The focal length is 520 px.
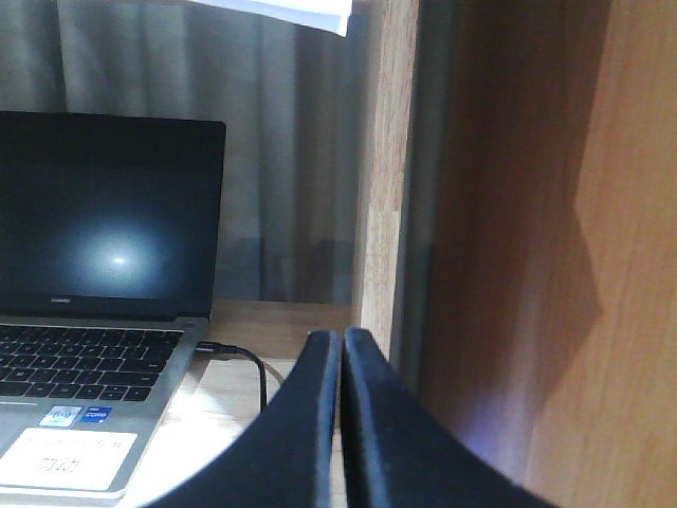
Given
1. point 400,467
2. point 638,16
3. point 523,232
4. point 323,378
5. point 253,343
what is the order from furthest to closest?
point 253,343 → point 523,232 → point 638,16 → point 323,378 → point 400,467

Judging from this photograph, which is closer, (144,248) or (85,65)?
(144,248)

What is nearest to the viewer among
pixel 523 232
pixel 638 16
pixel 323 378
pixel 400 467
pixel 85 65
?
pixel 400 467

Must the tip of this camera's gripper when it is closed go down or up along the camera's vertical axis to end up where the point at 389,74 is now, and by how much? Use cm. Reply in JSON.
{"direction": "up", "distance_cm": 11.4}

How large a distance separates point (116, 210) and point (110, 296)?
0.09 meters

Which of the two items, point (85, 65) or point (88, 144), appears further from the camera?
point (85, 65)

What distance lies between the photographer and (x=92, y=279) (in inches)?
21.33

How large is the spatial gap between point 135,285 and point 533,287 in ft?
1.27

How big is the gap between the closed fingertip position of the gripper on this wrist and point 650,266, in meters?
0.26

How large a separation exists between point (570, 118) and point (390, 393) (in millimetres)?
345

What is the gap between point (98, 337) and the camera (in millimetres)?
497

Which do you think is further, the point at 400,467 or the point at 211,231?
the point at 211,231

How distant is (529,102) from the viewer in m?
0.44

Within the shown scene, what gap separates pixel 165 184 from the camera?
55.3 centimetres

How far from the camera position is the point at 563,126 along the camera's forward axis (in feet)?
1.26

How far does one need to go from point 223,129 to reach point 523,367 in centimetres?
38.6

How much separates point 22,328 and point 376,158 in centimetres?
41.5

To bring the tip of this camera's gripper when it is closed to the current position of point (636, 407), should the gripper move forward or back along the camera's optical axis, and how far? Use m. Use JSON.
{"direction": "forward", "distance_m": 0.196}

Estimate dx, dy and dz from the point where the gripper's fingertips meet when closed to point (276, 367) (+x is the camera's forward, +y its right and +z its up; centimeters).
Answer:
(36.6, -5.8, -9.0)

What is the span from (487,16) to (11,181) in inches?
20.44

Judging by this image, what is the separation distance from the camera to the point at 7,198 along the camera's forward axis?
1.773ft

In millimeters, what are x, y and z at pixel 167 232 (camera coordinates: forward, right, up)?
(550, -180, 6)

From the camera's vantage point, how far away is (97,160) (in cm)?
55.2

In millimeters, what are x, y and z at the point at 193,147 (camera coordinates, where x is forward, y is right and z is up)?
(561, -156, 97)

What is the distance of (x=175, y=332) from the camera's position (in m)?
0.51

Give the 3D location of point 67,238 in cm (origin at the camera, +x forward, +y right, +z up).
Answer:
(54.3, -28.0, -0.1)

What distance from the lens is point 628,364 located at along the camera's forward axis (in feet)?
1.05
